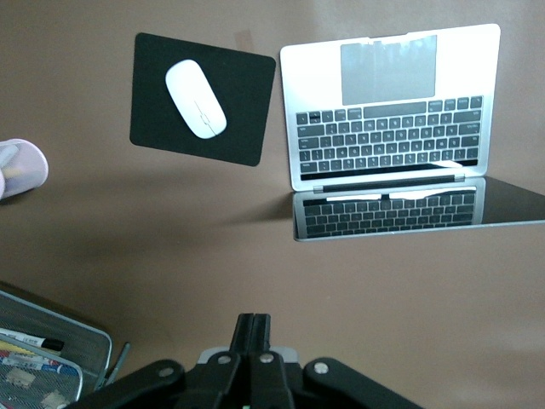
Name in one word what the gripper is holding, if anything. Nothing
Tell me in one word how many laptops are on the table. One
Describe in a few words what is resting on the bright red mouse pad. The pad is black; a white mouse.
Let me know the depth of the white mouse at (196, 98). 46.9 cm
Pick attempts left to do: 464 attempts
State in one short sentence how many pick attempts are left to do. There are 464 pick attempts left to do.
